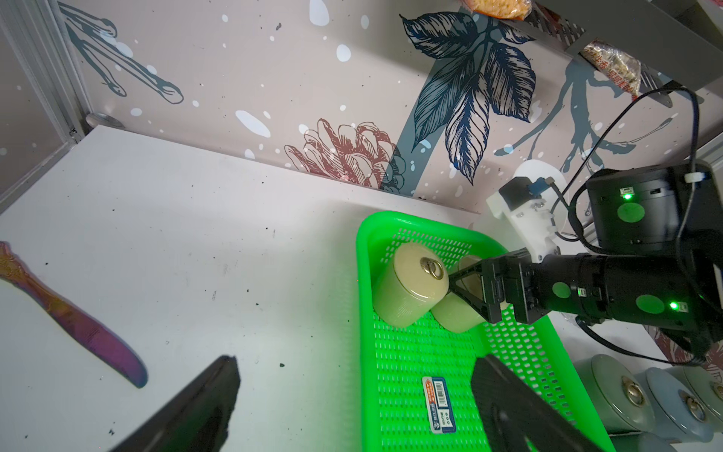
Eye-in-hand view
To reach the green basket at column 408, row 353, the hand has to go right.
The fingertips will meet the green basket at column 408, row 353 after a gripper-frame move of 2.6 in to the right, 8.1 in down and 6.3 in forward.
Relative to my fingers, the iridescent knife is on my left.
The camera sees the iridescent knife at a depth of 9.8 in.
